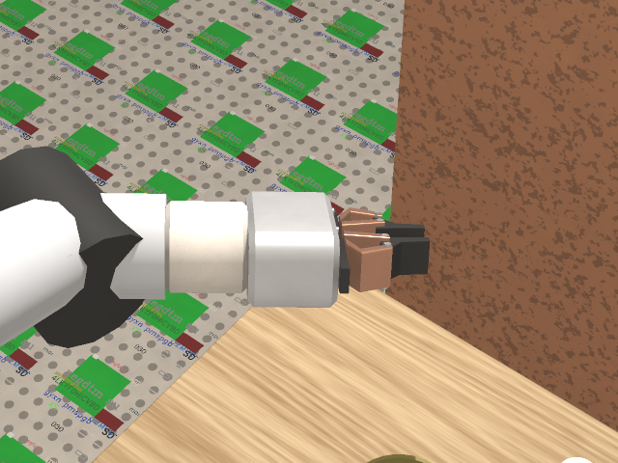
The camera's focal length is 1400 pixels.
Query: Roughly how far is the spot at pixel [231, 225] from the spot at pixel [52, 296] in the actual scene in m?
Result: ~0.136 meters
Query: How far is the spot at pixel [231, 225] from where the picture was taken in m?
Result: ~0.893 meters
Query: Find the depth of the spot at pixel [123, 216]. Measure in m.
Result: ~0.885 meters
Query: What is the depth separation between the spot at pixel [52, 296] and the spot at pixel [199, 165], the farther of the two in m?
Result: ~1.833 meters
